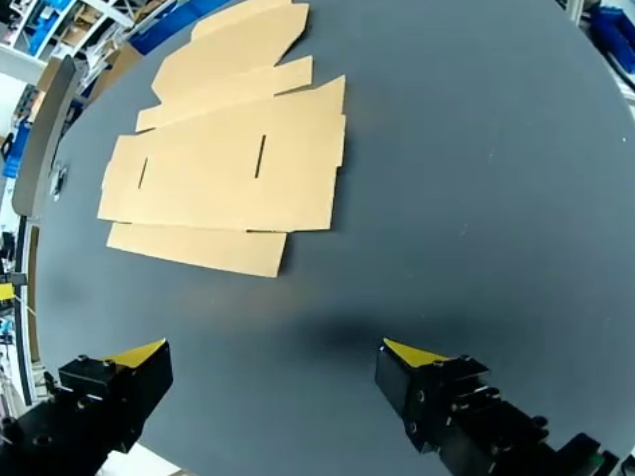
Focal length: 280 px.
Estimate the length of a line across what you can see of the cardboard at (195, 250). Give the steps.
True size ≈ 3.6 cm
Edge pixels: (194, 264), (197, 228)
Size in pixels = √((197 - 194)² + (264 - 228)²) = 36 px
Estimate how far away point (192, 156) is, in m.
0.300
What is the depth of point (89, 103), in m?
1.671
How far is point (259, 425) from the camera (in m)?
0.215
